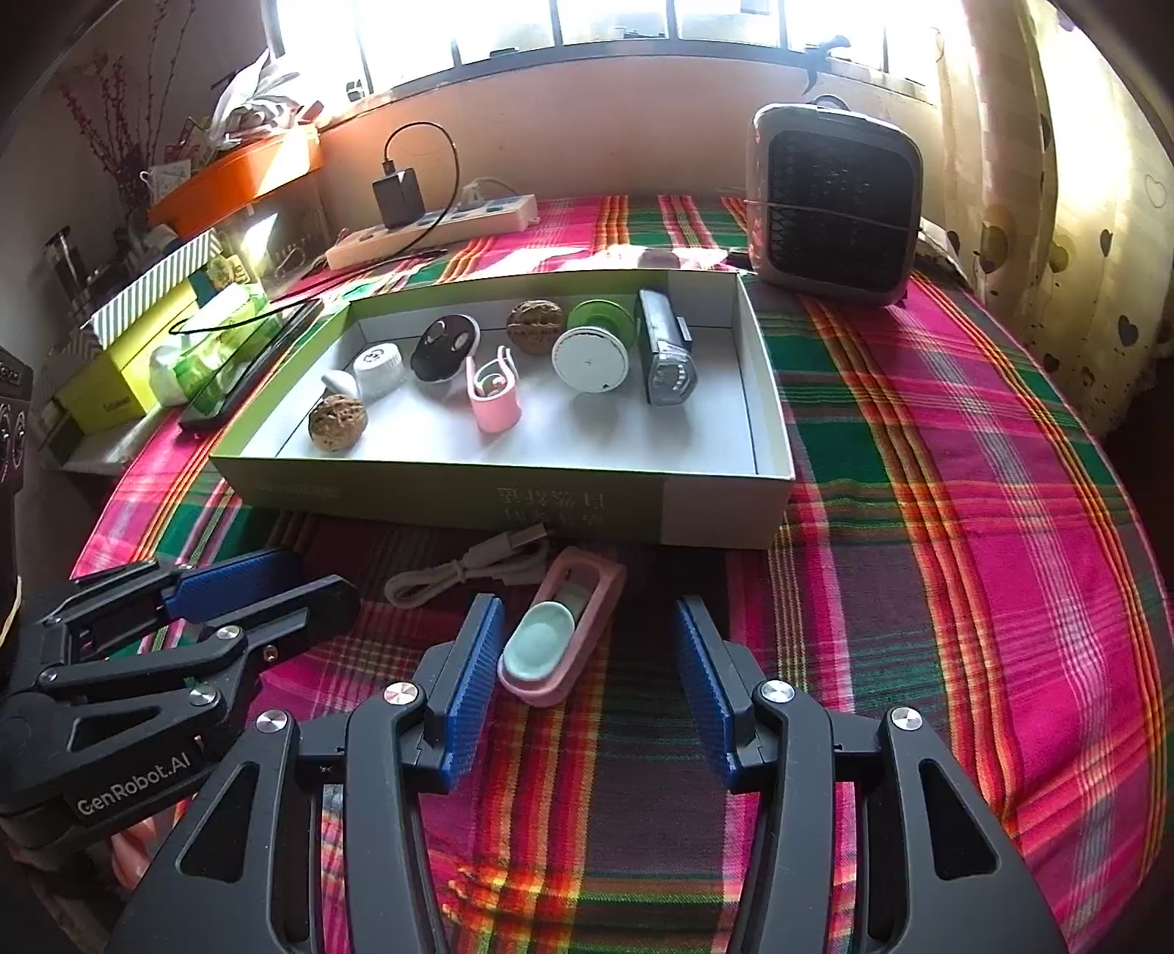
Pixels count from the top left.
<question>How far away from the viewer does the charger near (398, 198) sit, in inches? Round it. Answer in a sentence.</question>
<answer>In this image, the depth of the charger near (398, 198) is roughly 15 inches.</answer>
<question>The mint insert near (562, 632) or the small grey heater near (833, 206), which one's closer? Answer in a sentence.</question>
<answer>Of the small grey heater near (833, 206) and the mint insert near (562, 632), the camera is closer to the mint insert.</answer>
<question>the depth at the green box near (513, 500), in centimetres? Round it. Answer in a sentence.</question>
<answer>The green box near (513, 500) is at a depth of 14 centimetres.</answer>
